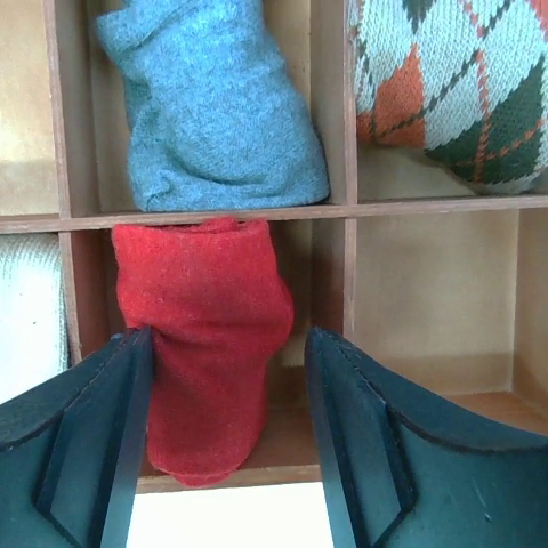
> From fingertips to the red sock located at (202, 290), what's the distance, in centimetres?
1.6 centimetres
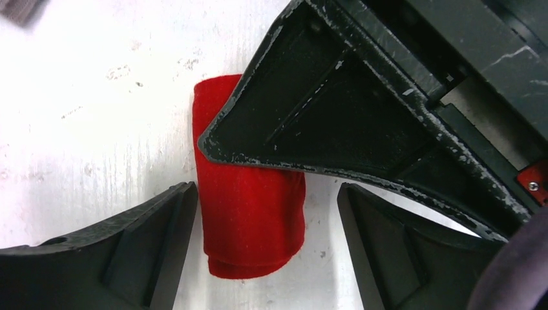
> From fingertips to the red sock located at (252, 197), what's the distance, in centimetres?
2.4 centimetres
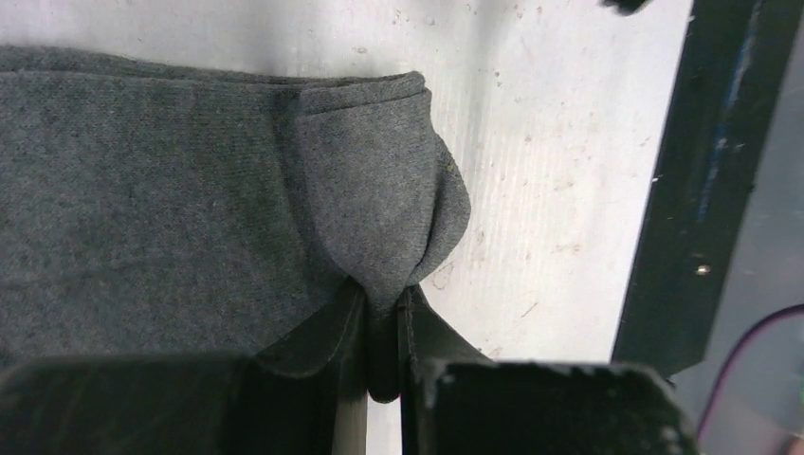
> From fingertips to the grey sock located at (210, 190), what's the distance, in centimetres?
6.6 centimetres
